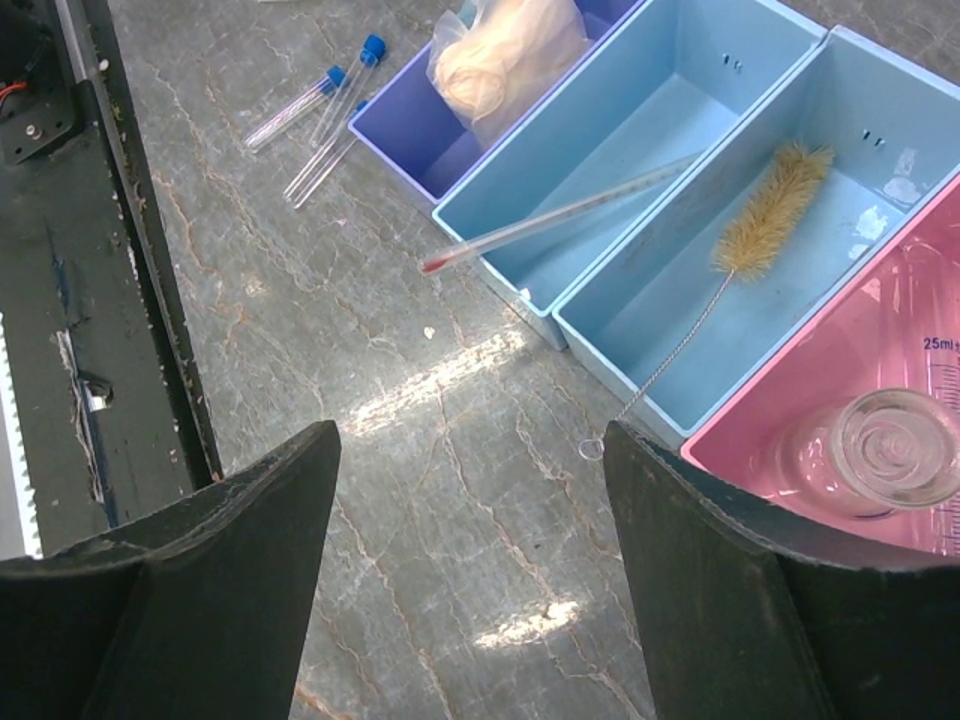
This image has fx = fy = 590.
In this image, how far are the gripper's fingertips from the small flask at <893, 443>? 0.138 metres.
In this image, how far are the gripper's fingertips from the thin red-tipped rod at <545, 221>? 0.151 metres.
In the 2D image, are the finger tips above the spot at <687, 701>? Yes.
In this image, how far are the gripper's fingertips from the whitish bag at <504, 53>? 0.216 metres.
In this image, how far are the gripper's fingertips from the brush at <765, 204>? 0.199 metres.
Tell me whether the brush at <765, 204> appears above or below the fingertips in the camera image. Above.
